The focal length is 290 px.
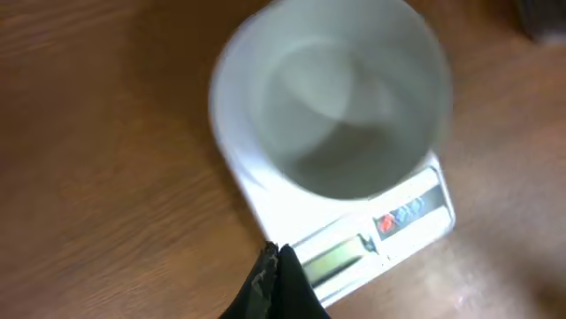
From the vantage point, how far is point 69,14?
0.674 feet

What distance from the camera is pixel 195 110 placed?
22.2cm

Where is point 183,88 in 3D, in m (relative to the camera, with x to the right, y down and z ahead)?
(-0.077, -0.055, 0.221)

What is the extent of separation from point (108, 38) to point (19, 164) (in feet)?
0.36

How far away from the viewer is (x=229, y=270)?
229 millimetres

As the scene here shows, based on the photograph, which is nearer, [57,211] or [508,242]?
[57,211]

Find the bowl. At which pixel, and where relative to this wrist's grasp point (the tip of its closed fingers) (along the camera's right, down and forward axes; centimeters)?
(327, 89), offset (3.1, -8.3, 10.3)

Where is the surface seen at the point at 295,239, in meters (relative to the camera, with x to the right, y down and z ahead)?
(0.009, 0.059, 0.216)

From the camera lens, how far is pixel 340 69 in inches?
7.84

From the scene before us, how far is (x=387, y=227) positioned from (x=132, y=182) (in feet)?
0.67

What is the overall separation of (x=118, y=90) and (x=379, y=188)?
0.20 metres

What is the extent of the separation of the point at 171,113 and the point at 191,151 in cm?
3.3

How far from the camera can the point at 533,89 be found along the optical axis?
0.28 metres

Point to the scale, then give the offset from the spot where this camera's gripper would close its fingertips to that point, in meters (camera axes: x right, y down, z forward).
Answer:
[402,221], offset (0.100, 0.017, 0.142)

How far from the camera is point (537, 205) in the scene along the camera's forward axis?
0.29m

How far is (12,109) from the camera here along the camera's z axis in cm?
19.9

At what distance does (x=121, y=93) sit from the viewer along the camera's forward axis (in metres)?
0.21

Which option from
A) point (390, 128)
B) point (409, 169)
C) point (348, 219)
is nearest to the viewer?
point (409, 169)

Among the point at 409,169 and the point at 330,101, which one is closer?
the point at 409,169
